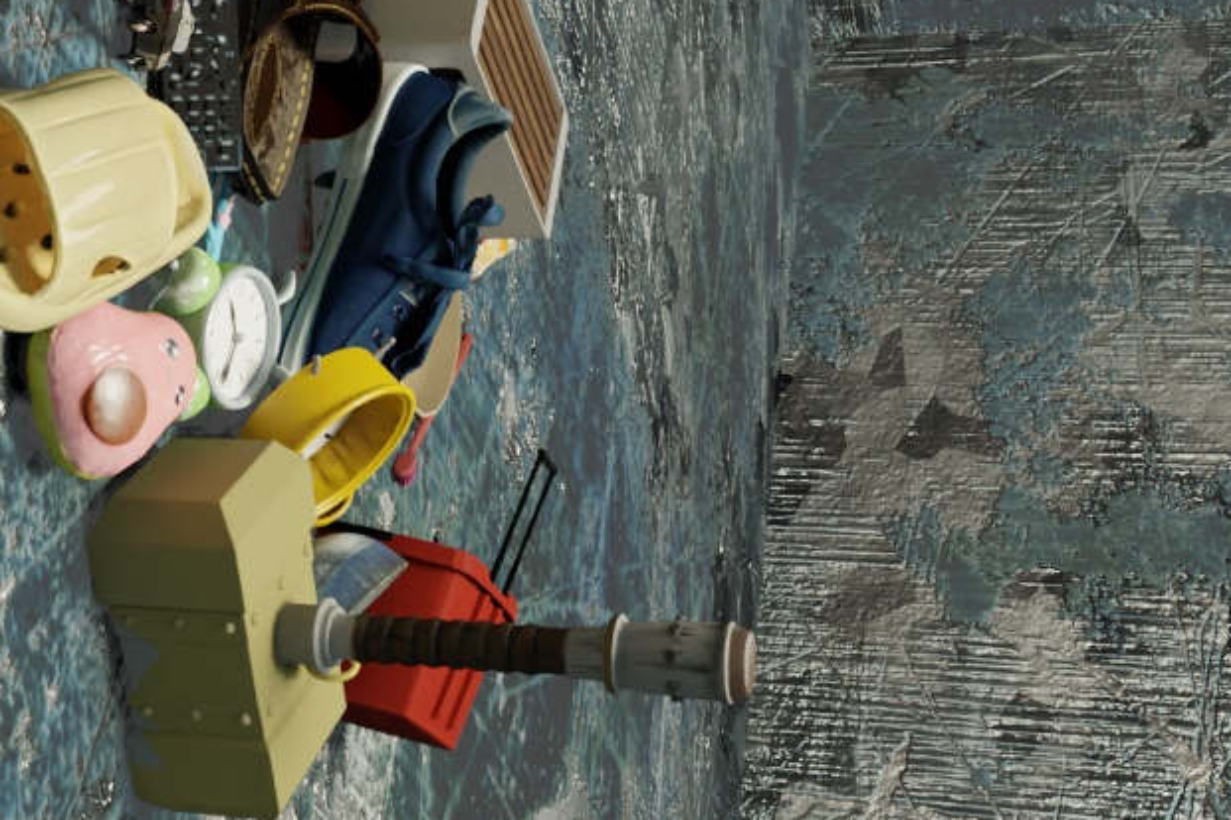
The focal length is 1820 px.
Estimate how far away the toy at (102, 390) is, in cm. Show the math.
Opposite edges: (110, 302), (110, 477)
Physical size ≈ 8.7 cm
Apparent size = 477 − 302 = 175 px
Depth = focal length × physical size ÷ apparent size = 1820 × 8.7 ÷ 175 = 90.5 cm
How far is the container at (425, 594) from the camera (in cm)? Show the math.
Opposite edges: (539, 450), (449, 750)
Physical size ≈ 21.1 cm
Apparent size = √((539 − 449)² + (750 − 450)²) = 313 px
Depth = focal length × physical size ÷ apparent size = 1820 × 21.1 ÷ 313 = 122.7 cm
